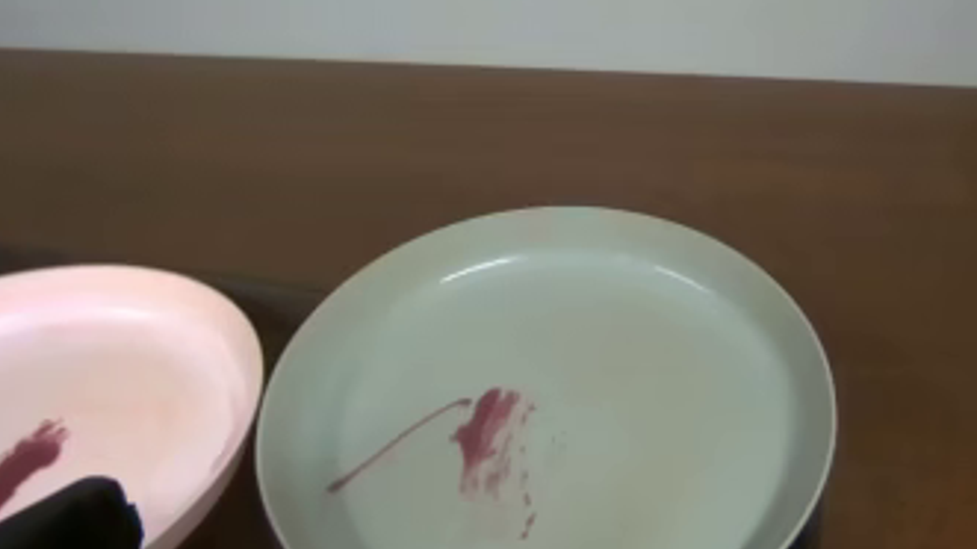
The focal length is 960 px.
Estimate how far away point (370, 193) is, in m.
0.493
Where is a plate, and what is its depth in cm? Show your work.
Location: (550, 408)
Opposite edges: (258, 436), (833, 436)
Span in the image = 833 − 258 = 575 px
True span ≈ 18.2 cm
Distance from the camera = focal length × true span / span in the image = 960 × 18.2 / 575 = 30.4 cm
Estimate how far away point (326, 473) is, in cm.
30.8
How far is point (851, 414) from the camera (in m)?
0.348
